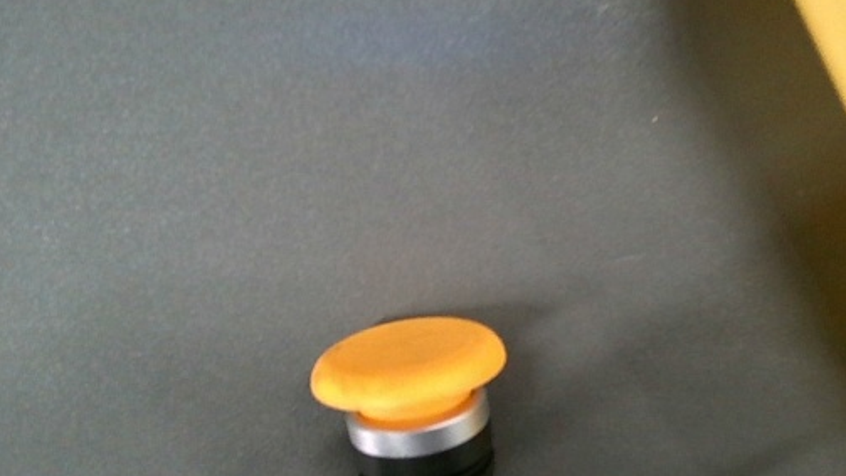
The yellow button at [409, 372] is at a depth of 12.3 cm.
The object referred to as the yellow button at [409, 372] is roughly 3.9 cm long.
